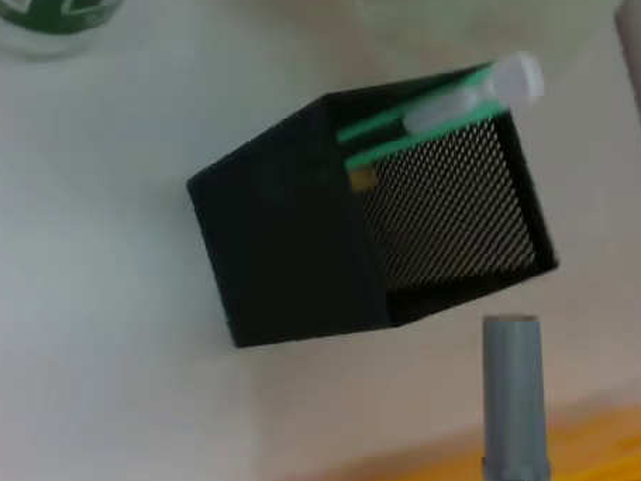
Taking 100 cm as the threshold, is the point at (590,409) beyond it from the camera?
Nope
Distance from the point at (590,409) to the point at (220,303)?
Around 20.3 cm
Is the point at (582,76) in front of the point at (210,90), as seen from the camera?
Nope
